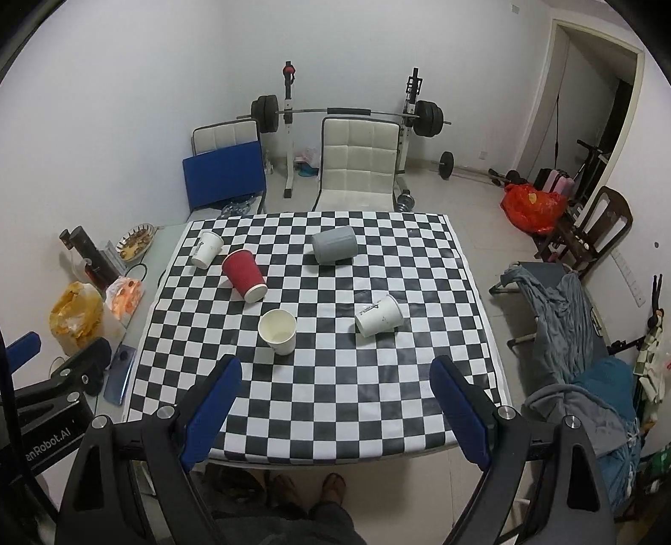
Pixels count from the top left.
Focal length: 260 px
Q: Where along the depth axis is the black-and-white checkered table near (337,402), counting from the camera?
A) 82 cm
B) 48 cm
A: B
Q: Where along the depth axis is the red cup near (244,275), counting from the camera?
A) 58 cm
B) 16 cm
C) 30 cm
D) 113 cm
A: A
Q: What is the depth value of the spot at pixel (343,82)?
A) 182 cm
B) 383 cm
C) 41 cm
D) 86 cm
A: A
Q: So how far away from us is the grey cup near (334,244) in this picture?
A) 100 cm
B) 28 cm
C) 65 cm
D) 43 cm
A: C
